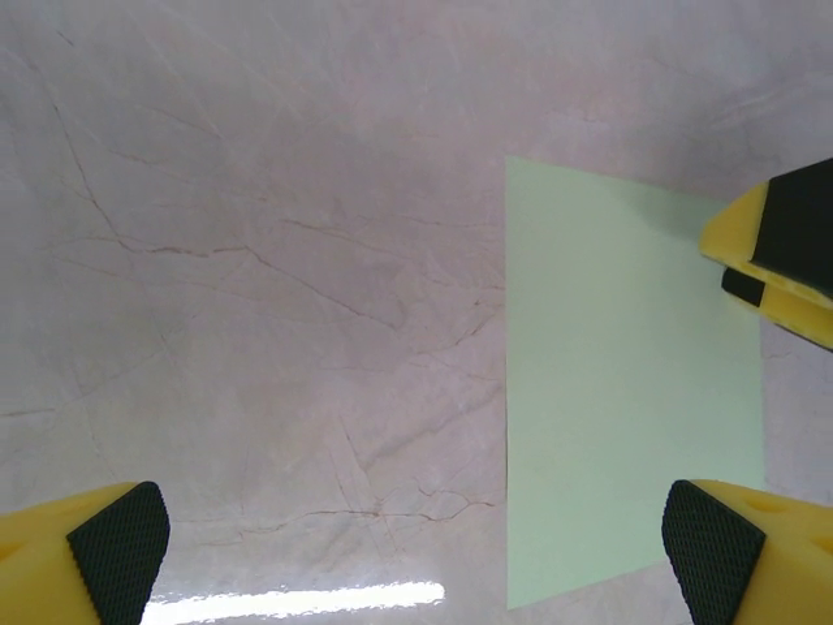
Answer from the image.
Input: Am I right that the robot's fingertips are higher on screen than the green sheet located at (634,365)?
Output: no
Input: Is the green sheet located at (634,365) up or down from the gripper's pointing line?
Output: down
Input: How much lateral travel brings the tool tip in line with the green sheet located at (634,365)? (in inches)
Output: right 4.3
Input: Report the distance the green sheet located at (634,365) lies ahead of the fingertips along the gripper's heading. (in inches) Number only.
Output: 5.7
